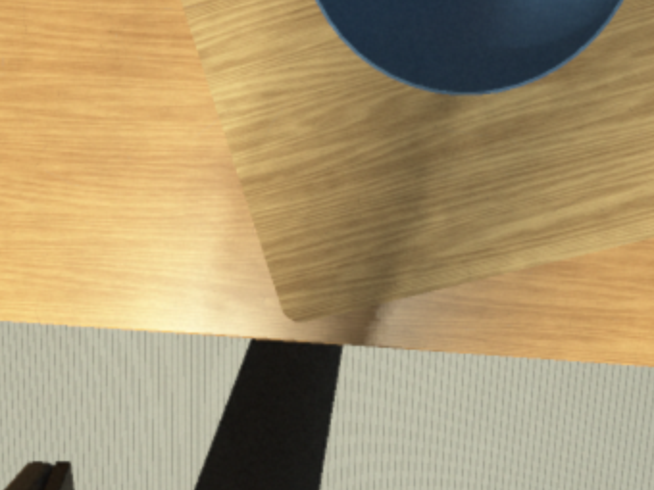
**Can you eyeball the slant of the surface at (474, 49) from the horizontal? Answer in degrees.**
49

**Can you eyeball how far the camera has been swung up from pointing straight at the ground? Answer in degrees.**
20

